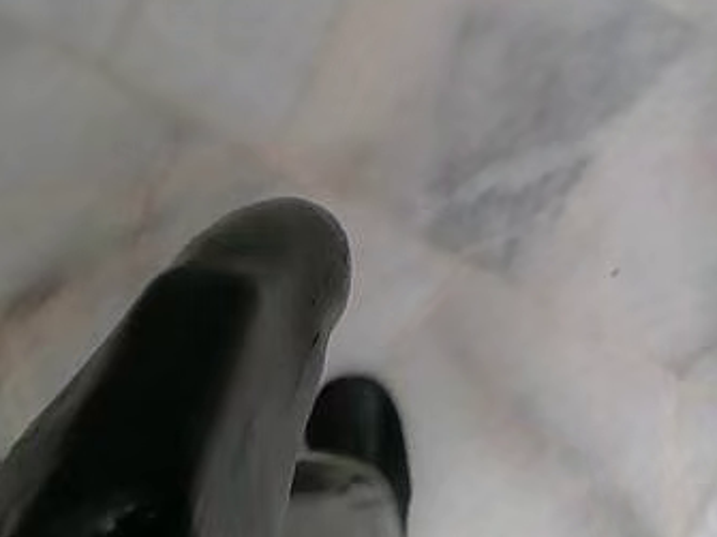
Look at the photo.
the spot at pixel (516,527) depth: 25.7 inches
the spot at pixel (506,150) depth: 25.8 inches
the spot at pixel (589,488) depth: 25.5 inches
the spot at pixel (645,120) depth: 25.6 inches
